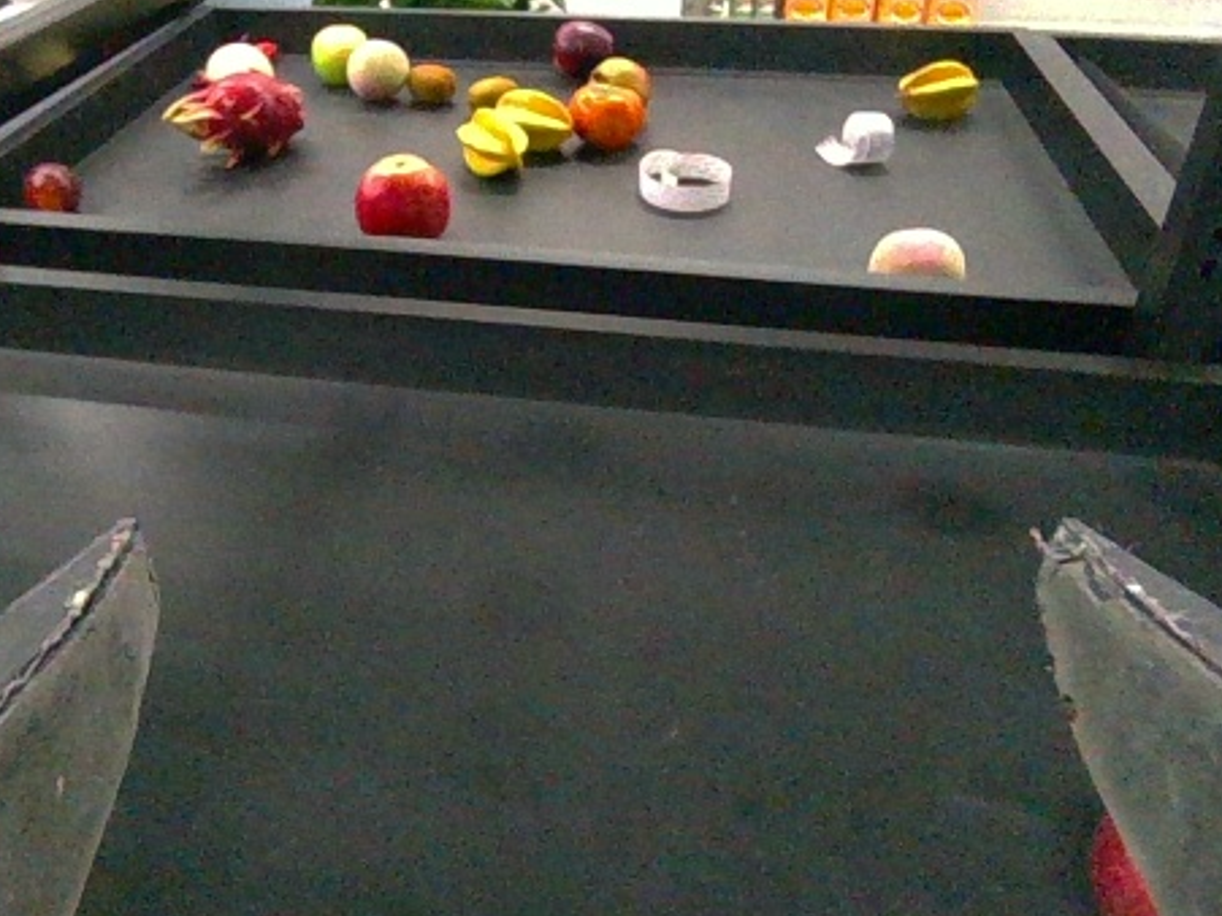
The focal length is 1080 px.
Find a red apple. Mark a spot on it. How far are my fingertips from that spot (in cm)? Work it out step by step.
Where the fingertips would meet: pixel (570, 548), depth ≈ 10.0 cm
Red apple: pixel (405, 191), depth ≈ 103.2 cm
Forward = object depth - fingertip depth = 103.2 - 10.0 = 93.2 cm
Right of the fingertips ≈ -8.5 cm
Down from the fingertips ≈ -13.2 cm
Straight-line distance = √(forward² + right² + down²) = √(93.2² + (-8.5)² + (-13.2)²) = 94.5 cm
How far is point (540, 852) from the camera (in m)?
0.527
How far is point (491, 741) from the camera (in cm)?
58.1
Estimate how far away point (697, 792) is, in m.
0.551
